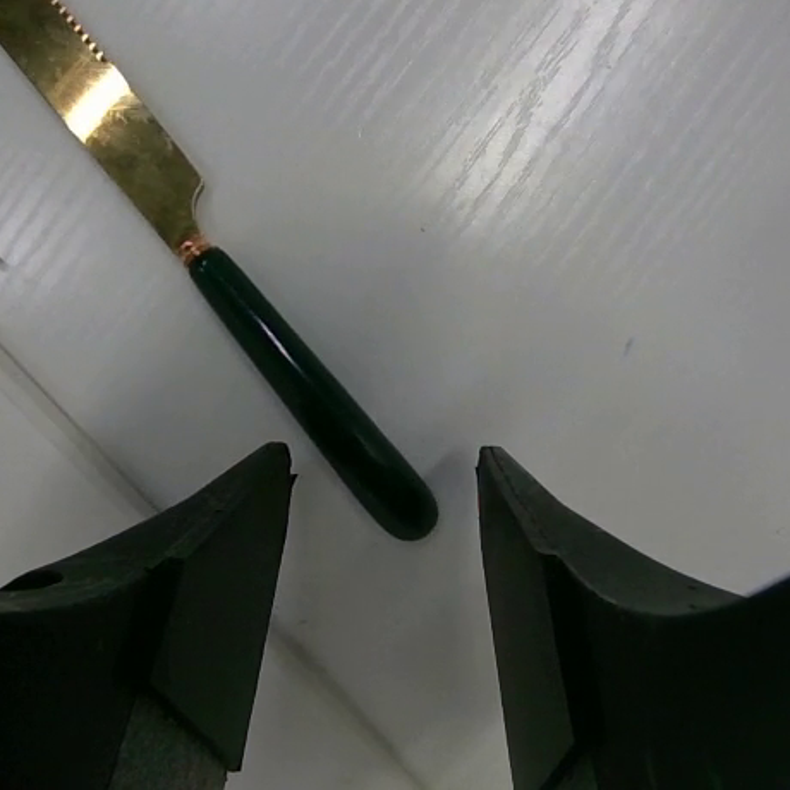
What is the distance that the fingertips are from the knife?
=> The separation between the fingertips and the knife measures 12.7 cm.
